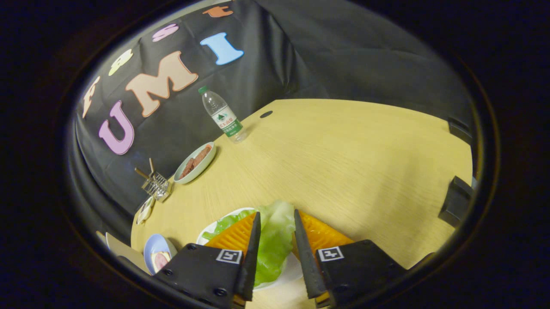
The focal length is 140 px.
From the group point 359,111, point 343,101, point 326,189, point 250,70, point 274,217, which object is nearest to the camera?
point 274,217

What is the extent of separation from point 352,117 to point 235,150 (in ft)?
1.083

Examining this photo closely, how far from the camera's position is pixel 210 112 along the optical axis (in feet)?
1.195

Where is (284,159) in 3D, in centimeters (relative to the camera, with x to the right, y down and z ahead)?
(1.1, -0.2, 26.7)

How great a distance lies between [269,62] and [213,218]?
89.7 centimetres

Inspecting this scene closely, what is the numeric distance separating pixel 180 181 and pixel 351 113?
53.9cm

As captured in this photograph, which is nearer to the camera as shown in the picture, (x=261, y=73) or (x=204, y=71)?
(x=204, y=71)

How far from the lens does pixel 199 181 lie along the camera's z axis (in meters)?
0.355

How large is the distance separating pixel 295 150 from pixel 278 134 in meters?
0.110

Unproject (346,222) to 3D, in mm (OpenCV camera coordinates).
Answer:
(74, 78, 128)

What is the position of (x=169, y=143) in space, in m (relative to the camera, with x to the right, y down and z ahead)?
(-0.595, -0.107, 0.593)

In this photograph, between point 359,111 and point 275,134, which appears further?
point 275,134

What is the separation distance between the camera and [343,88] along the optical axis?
26.38 inches

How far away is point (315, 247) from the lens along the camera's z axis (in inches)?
3.03

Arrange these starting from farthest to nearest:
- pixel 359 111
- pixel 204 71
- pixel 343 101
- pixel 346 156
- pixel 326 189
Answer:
pixel 204 71
pixel 343 101
pixel 359 111
pixel 346 156
pixel 326 189

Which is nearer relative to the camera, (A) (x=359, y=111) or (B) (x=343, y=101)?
(A) (x=359, y=111)

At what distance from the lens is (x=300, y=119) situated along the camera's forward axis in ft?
1.246

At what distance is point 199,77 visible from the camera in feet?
1.756

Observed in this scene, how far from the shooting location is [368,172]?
6.43 inches

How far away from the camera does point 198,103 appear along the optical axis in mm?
602

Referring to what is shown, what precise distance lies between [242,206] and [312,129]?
0.770 feet

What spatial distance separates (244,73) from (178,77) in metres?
0.381

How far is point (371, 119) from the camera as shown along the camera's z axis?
24.4 cm
